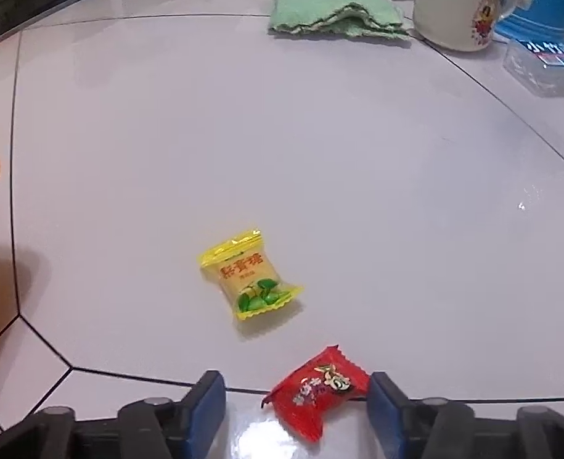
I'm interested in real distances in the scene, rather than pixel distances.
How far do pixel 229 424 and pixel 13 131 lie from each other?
0.264 metres

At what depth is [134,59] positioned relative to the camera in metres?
0.357

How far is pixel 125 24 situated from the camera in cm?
40.7

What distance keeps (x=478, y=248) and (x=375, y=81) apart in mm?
167

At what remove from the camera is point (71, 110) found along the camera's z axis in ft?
1.013

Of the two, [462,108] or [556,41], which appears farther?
[556,41]

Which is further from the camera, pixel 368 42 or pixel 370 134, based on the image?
pixel 368 42

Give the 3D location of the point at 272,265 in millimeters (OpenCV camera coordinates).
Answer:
(-4, 16, 205)

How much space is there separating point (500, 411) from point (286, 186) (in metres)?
0.162

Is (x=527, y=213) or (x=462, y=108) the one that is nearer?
(x=527, y=213)

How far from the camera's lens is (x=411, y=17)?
0.430 metres

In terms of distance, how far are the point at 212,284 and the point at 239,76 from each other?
18.7 centimetres

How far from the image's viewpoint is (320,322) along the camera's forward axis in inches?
7.91

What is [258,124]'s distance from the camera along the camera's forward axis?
295 millimetres

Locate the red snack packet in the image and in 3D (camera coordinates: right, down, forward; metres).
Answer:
[319, 394], at (0.014, 0.061, 0.164)

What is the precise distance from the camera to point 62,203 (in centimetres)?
24.6

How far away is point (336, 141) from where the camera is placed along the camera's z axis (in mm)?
285

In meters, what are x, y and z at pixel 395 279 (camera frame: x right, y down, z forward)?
(0.055, 0.024, 0.218)
